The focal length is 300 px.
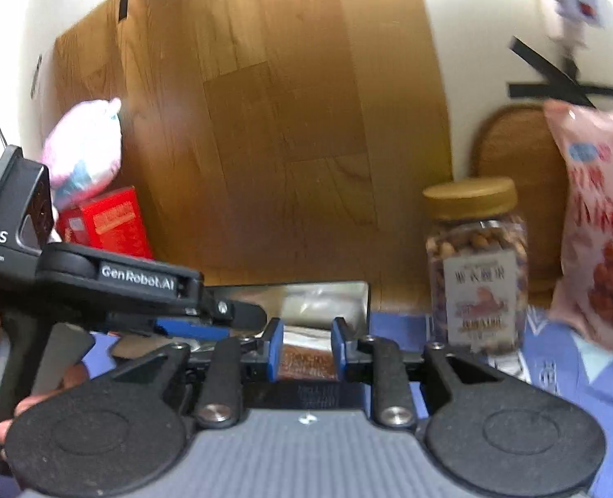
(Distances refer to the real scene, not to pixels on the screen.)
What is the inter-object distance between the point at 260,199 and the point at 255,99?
12.0cm

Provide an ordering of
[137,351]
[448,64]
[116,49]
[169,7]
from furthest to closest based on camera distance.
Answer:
[116,49] > [169,7] > [448,64] > [137,351]

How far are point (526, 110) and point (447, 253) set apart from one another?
183mm

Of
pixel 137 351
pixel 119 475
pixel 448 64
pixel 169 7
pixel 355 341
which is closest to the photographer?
pixel 119 475

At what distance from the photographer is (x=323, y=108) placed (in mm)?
292

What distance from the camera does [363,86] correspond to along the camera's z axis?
0.886 feet

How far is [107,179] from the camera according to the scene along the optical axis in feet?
1.14

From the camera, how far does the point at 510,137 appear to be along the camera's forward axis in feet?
0.79

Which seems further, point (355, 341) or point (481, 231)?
point (481, 231)

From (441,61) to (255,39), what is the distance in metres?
0.20

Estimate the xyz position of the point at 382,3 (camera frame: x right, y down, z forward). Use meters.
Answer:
(0.076, -0.244, 0.225)

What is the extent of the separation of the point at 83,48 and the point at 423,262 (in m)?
0.64

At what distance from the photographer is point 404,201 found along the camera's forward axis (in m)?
0.31

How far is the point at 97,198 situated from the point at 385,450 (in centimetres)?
42.5

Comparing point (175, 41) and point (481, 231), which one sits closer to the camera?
point (481, 231)

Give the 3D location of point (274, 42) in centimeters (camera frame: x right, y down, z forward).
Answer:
(-3.4, -22.0, 27.1)

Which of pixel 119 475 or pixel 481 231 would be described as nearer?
pixel 119 475

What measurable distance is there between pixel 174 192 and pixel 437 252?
0.35 meters

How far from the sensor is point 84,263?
10.1 centimetres

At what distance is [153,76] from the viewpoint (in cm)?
33.2

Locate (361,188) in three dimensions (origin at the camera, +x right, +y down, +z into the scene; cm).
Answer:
(5.9, -6.5, 32.2)

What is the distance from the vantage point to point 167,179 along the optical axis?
1.292 ft

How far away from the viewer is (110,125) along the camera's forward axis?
1.087 ft
